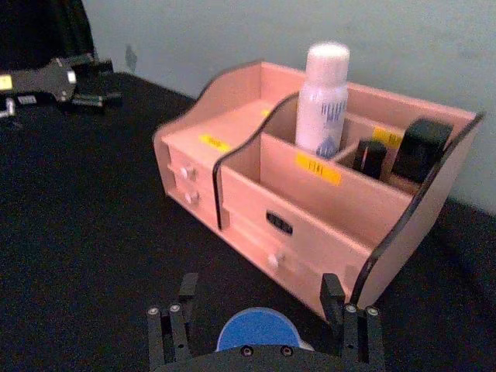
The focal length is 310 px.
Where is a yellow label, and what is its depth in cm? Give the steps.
Location: (305, 162)
Edge pixels: (296, 158), (340, 180)
Span in the image = sqrt((340 - 296)^2 + (180 - 158)^2) = 49 px
Actual span ≈ 4.8 cm
Depth = focal length * actual span / span in the image = 310 * 4.8 / 49 = 30.4 cm
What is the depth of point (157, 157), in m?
0.38
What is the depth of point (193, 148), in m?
0.35
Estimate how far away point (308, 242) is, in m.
0.25
